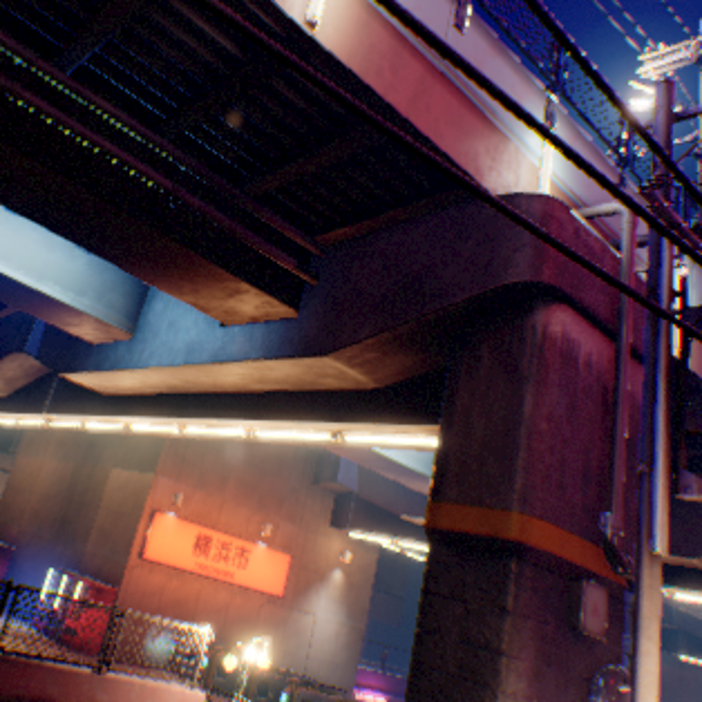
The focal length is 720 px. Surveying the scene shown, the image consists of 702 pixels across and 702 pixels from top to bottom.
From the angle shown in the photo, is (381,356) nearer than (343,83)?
No

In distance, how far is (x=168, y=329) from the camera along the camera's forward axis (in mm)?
14902

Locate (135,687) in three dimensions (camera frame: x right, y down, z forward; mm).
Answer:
(-4554, 6883, 15253)

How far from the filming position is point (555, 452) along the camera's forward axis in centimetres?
959

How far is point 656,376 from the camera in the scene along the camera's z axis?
24.5 feet

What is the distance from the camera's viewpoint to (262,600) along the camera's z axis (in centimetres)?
2817

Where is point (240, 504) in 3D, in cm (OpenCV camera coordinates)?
(-433, 566, 2761)

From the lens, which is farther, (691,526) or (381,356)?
(691,526)

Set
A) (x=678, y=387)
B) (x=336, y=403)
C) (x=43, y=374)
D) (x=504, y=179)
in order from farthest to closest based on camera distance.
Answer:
(x=43, y=374), (x=336, y=403), (x=504, y=179), (x=678, y=387)

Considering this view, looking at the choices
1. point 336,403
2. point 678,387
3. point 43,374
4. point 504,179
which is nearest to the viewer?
point 678,387

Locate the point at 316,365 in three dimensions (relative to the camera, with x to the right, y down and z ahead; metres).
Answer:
(-0.63, 0.19, 12.03)

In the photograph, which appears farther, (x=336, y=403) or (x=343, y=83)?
(x=336, y=403)

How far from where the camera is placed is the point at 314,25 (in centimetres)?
779

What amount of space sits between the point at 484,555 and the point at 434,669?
143 centimetres

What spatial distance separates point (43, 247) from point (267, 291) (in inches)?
230

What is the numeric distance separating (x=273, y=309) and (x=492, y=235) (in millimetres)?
4078

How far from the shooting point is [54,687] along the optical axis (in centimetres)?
1394

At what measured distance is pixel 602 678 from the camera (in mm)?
9501

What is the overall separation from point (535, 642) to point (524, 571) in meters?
0.75

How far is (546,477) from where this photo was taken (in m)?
9.41

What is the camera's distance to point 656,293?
7.88 m

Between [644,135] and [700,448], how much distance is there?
58.7 ft

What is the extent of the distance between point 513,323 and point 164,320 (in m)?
8.02
